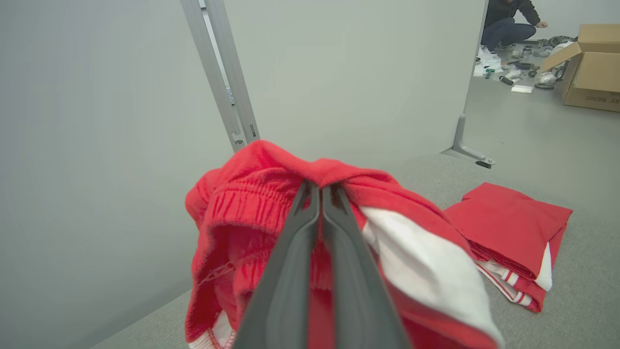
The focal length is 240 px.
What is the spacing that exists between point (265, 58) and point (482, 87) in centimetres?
230.2

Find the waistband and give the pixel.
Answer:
(241, 208)

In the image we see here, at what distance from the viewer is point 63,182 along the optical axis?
435 mm

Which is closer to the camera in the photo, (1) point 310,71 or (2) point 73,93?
(2) point 73,93

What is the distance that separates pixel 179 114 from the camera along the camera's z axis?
508 mm

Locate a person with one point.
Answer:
(508, 20)

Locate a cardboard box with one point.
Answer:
(590, 68)

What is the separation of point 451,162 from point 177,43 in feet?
2.237

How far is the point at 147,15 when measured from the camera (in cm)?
40.8

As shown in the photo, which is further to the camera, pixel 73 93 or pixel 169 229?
pixel 169 229

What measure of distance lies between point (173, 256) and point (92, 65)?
1.598 ft

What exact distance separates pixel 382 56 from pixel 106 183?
0.805m

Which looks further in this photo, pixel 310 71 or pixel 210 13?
pixel 310 71

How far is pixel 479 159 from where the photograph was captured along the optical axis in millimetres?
1100

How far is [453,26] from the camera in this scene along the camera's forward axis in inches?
33.02

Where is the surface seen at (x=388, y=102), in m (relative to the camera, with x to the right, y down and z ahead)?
(0.284, -0.234, 0.843)

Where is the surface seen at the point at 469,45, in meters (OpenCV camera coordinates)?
(0.646, -0.495, 0.932)

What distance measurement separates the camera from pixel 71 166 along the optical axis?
0.434 metres

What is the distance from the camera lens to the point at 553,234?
37.0 centimetres

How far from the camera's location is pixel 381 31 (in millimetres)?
697
